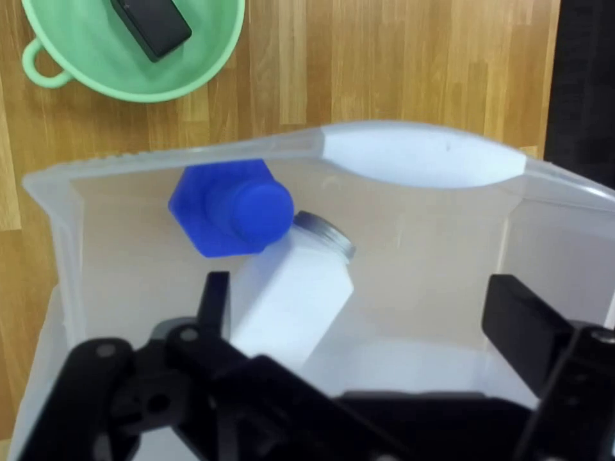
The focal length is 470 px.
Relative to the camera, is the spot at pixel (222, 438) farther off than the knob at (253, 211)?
nope
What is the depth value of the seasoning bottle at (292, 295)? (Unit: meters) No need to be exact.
0.19
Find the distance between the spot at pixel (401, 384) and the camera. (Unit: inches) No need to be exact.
10
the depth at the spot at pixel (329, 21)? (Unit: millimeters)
449
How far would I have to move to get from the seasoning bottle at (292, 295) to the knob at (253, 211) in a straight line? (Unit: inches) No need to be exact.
2
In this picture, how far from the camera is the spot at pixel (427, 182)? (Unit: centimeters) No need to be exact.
16
